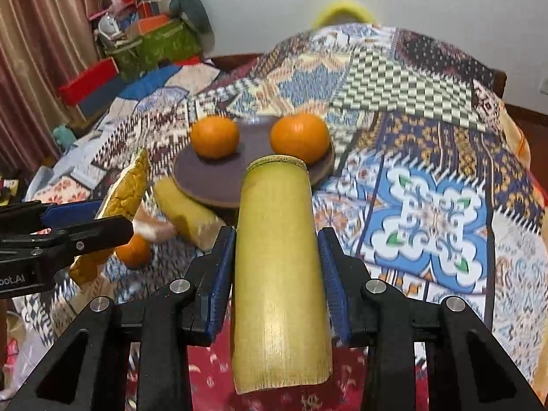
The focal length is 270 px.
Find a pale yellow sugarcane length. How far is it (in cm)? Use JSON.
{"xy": [278, 273], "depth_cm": 9.1}
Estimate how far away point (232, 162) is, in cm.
33.5
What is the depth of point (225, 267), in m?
0.091
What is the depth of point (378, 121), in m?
0.361
